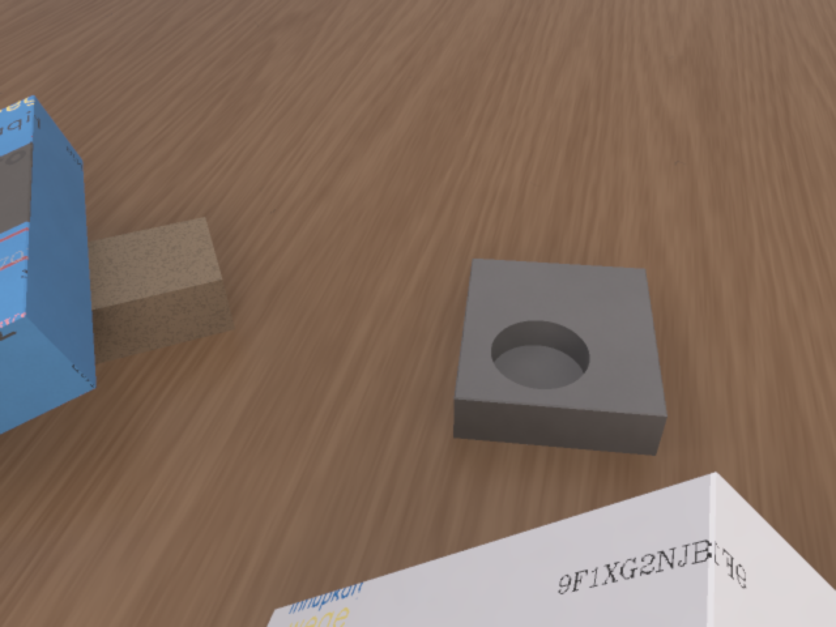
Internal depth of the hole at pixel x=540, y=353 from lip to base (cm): 1.2 cm
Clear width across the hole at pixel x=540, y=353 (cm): 3.1 cm
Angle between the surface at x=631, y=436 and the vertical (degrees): 0°
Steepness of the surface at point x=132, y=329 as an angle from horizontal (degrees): 90°
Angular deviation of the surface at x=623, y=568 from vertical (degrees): 44°
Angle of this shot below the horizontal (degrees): 41°
